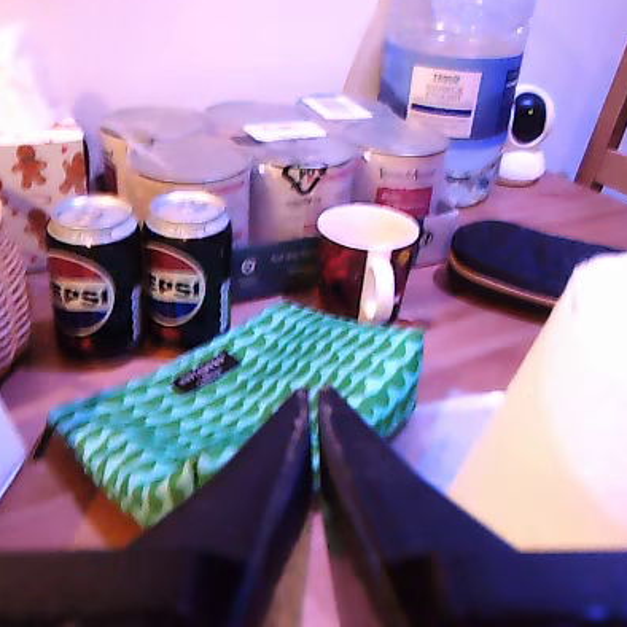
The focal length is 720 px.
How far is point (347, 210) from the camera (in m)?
0.605
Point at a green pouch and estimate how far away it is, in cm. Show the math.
Pixel: (247, 397)
Edges: (82, 464), (422, 337)
Apparent span = sqrt((422 - 82)^2 + (464 - 337)^2) = 363 px
Physical span ≈ 22.6 cm
Distance = focal length * physical span / apparent span = 720 * 22.6 / 363 = 44.8 cm
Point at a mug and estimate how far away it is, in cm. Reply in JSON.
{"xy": [366, 260], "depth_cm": 55.4}
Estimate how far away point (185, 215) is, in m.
0.505
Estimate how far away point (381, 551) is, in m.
0.078
